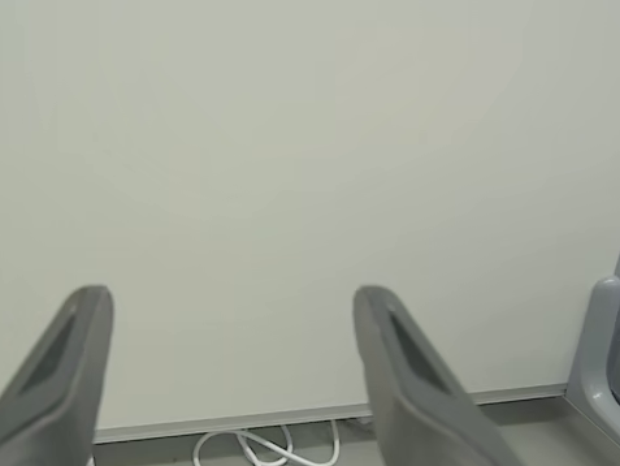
From the viewpoint of this photo, the point at column 589, row 223 is eighty centimetres away.
The depth gap between the point at column 261, row 163 and the farther point at column 268, row 389 is eleven centimetres.
Looking through the camera, the point at column 469, row 216 is about seventy-five centimetres away.
In this image, the depth of the point at column 134, row 253 is roughly sixty-seven centimetres.
